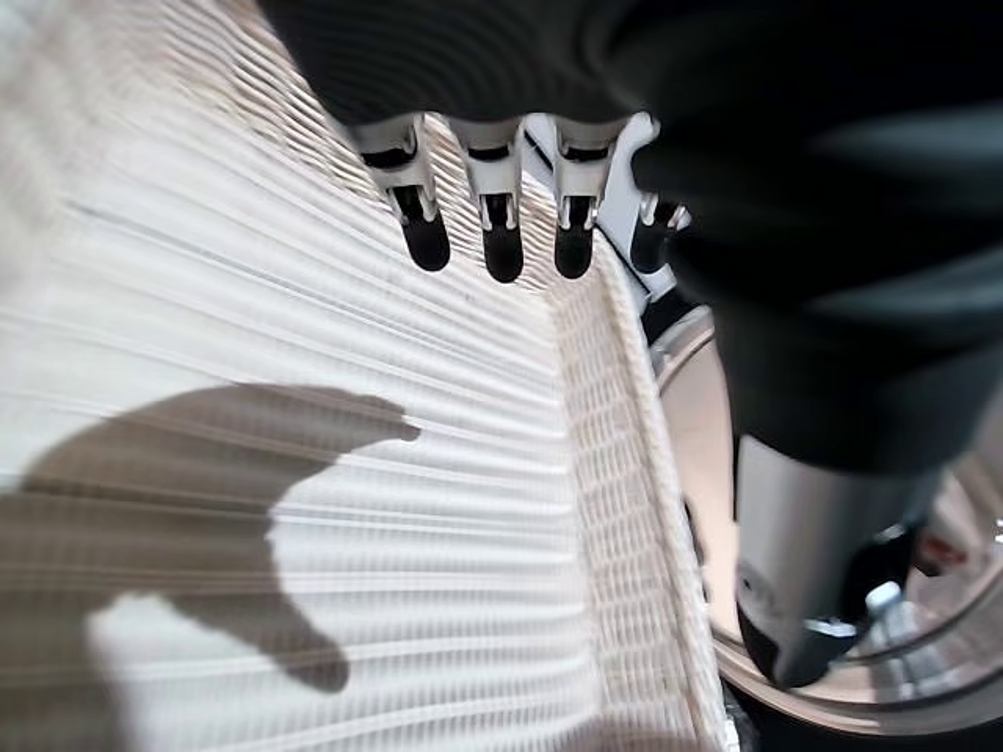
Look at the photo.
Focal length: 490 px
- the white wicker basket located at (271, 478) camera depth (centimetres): 20.4
